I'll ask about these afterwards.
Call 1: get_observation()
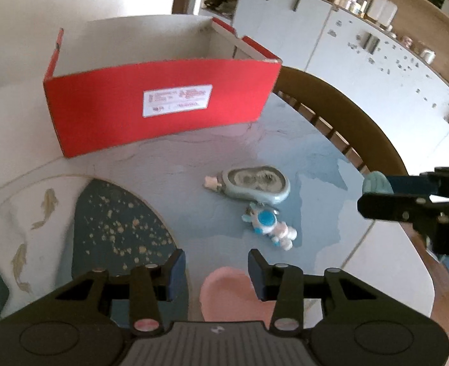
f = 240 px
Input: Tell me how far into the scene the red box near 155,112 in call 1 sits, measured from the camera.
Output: The red box near 155,112 in call 1 has a depth from the camera of 25.6 cm.
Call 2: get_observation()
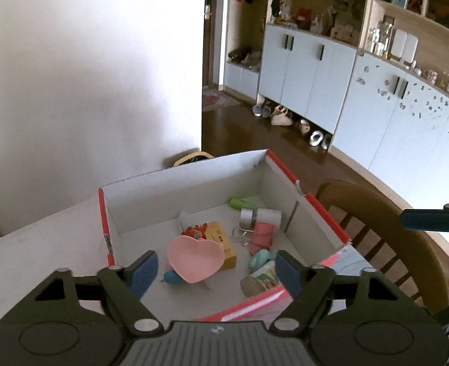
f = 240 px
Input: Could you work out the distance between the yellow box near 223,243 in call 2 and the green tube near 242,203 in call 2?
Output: Going straight from the yellow box near 223,243 in call 2 to the green tube near 242,203 in call 2 covers 10.5 cm.
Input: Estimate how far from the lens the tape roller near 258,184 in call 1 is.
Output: The tape roller near 258,184 in call 1 is at a depth of 26.5 cm.
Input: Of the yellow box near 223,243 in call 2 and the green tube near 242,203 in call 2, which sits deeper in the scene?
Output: Of the yellow box near 223,243 in call 2 and the green tube near 242,203 in call 2, the one farther from the camera is the green tube.
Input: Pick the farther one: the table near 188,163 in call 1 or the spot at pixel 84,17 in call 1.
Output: From the camera's viewpoint, the farther of the table near 188,163 in call 1 and the spot at pixel 84,17 in call 1 is the spot at pixel 84,17 in call 1.
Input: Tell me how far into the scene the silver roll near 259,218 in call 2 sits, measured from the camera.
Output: The z-distance from the camera to the silver roll near 259,218 in call 2 is 37.6 cm.
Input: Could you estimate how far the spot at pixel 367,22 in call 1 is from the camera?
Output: The spot at pixel 367,22 in call 1 has a depth from the camera of 121.4 cm.
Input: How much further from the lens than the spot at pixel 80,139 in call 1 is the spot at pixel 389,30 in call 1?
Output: Relative to the camera, the spot at pixel 389,30 in call 1 is deeper than the spot at pixel 80,139 in call 1 by 106.5 cm.
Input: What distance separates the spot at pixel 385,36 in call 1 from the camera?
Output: Measured from the camera, the spot at pixel 385,36 in call 1 is 115.9 cm away.
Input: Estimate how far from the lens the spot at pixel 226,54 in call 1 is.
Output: Along the camera's viewing axis, the spot at pixel 226,54 in call 1 is 37.8 cm out.
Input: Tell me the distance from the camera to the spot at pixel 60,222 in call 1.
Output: The z-distance from the camera to the spot at pixel 60,222 in call 1 is 19.3 cm.
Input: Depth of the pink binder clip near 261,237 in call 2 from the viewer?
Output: The pink binder clip near 261,237 in call 2 has a depth from the camera of 35.6 cm.
